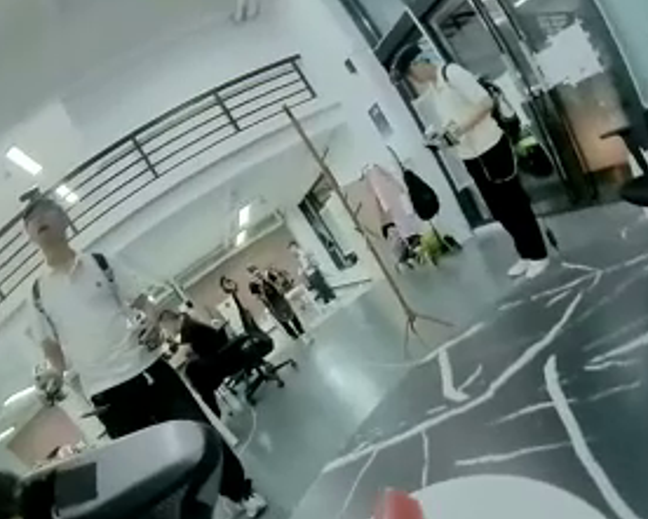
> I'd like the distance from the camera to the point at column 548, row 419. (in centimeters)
15.4 centimeters.
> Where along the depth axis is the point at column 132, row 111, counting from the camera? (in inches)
175.4 inches.
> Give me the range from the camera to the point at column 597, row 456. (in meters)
0.112 meters.
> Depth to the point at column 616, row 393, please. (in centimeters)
14.0 centimeters.
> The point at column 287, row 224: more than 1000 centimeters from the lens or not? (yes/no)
No.
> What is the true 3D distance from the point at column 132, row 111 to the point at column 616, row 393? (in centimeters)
538.6 centimeters.
